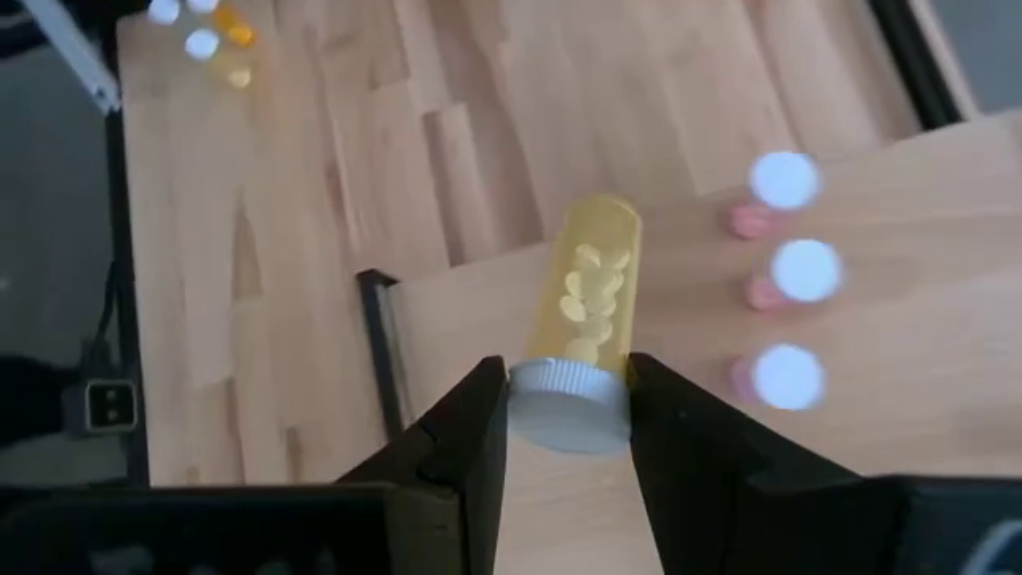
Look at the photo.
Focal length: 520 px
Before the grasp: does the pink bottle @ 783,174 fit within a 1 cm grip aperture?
no
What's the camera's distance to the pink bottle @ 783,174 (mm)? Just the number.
223
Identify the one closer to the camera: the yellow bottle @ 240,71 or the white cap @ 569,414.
white cap
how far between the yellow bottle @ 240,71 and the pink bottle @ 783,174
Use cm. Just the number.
53.7
